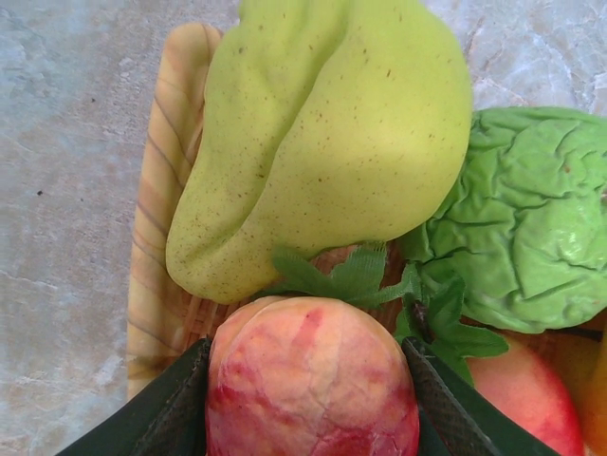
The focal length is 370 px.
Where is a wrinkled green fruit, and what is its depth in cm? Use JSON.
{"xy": [519, 225], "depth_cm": 9.0}
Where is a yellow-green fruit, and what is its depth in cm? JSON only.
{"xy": [338, 114], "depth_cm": 6.5}
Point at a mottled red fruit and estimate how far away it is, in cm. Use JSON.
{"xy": [310, 379], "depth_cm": 6.9}
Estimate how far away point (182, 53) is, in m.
0.11
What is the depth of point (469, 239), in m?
0.10
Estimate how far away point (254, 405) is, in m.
0.07
